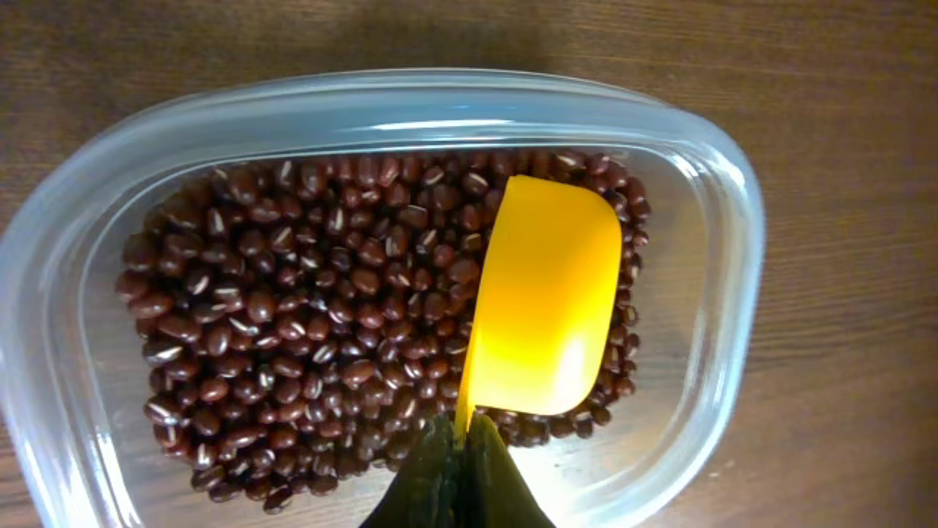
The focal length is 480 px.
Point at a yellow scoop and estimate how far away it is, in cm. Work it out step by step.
Pixel: (545, 299)
Edge pixels: (524, 411), (567, 184)
Size in pixels = sqrt((567 - 524)^2 + (411 - 184)^2) = 231 px
Actual size: about 5.4 cm
Depth = focal length * actual size / size in pixels = 480 * 5.4 / 231 = 11.2 cm
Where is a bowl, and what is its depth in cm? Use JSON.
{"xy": [103, 478], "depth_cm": 8.9}
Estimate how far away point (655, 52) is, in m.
0.180
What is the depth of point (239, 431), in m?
0.116
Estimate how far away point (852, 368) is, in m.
0.281
